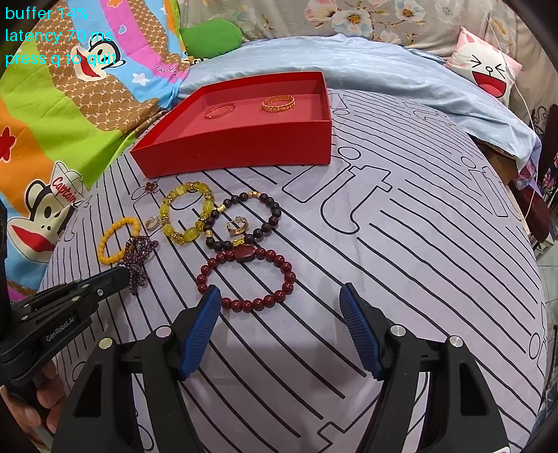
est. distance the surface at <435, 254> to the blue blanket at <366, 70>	18.5 inches
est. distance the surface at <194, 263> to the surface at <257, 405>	4.6 inches
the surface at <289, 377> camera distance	4.3 inches
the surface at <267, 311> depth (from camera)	5.4 inches
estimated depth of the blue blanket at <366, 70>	14.5 inches
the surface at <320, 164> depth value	8.2 inches
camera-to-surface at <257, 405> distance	4.0 inches
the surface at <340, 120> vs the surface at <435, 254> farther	the surface at <340, 120>
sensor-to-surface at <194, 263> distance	6.5 inches
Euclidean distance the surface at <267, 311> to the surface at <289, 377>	1.8 inches
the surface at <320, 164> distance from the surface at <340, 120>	4.7 inches
